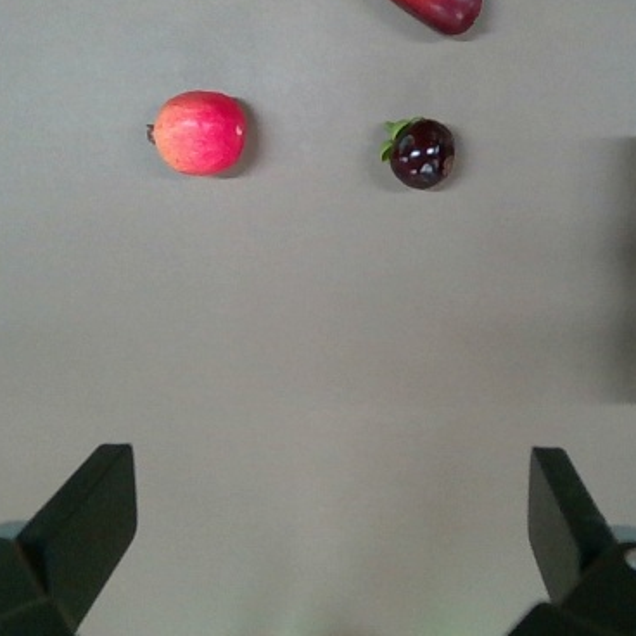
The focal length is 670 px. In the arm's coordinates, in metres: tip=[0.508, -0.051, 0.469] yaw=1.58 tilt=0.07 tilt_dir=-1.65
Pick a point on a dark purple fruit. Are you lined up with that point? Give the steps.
Dark purple fruit: at (420, 151)
Going straight down, the gripper lands at: (399, 253)
Error right in the picture ≈ 0.022 m
Error up in the picture ≈ 0.094 m
Picture right, in the arm's axes = (cos(yaw), sin(yaw)) = (cos(1.58), sin(1.58)) = (-0.009, 1.000)
Picture up, in the arm's axes = (-sin(yaw), cos(yaw)) = (-1.000, -0.009)
Move = error right * picture right + error up * picture up = 0.022 * (-0.009, 1.000) + 0.094 * (-1.000, -0.009) = (-0.094, 0.021) m
New position = tip + move = (0.508, -0.051) + (-0.094, 0.021) = (0.414, -0.030) m
Length of the move = sqrt((-0.094)^2 + 0.021^2) = 0.096 m
Lined up (within 0.02 m)? 0.096 >= 0.02, so no
